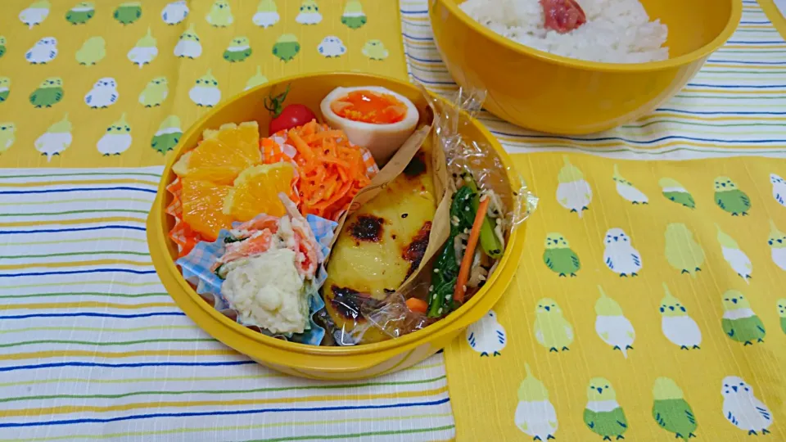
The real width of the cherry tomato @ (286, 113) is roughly 2.3 centimeters.
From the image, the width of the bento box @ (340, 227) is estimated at 14.7 centimeters.
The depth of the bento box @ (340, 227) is 25.1 centimeters.
